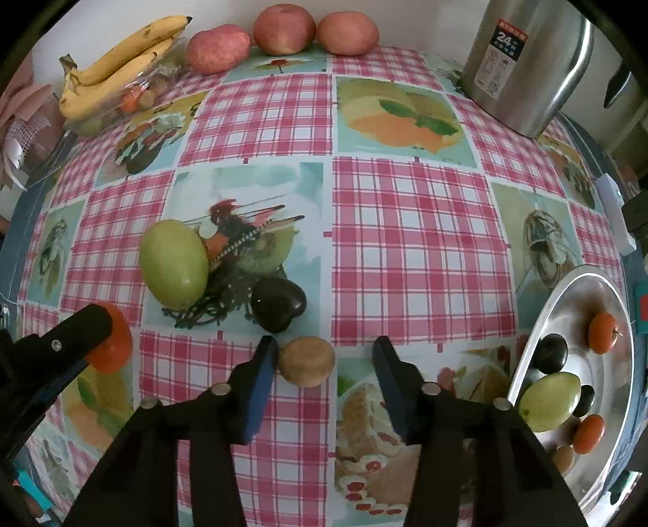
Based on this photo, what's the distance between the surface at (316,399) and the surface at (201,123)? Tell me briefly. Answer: Looks like 0.230 m.
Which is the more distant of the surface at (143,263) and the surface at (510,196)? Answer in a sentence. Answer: The surface at (510,196), it's more distant.
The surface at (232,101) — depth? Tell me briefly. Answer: Approximately 0.175 m.
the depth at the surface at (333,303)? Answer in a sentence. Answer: It's 0.130 m away.
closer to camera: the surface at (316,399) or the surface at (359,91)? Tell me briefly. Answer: Should be the surface at (316,399).
